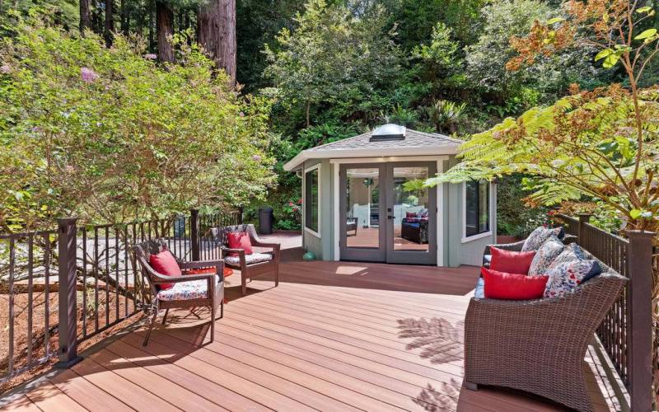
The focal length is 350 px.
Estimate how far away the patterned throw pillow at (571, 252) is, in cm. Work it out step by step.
Edges: (554, 262), (588, 256)
Physical span ≈ 25.4 cm
Apparent span = √((588 − 554)² + (262 − 256)²) = 35 px
Distance from the camera = focal length × physical span / apparent span = 350 × 25.4 / 35 = 254.0 cm
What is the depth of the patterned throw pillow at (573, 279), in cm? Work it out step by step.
Edges: (543, 295), (599, 262)
Physical span ≈ 40.8 cm
Apparent span = √((599 − 543)² + (295 − 262)²) = 65 px
Distance from the camera = focal length × physical span / apparent span = 350 × 40.8 / 65 = 219.7 cm
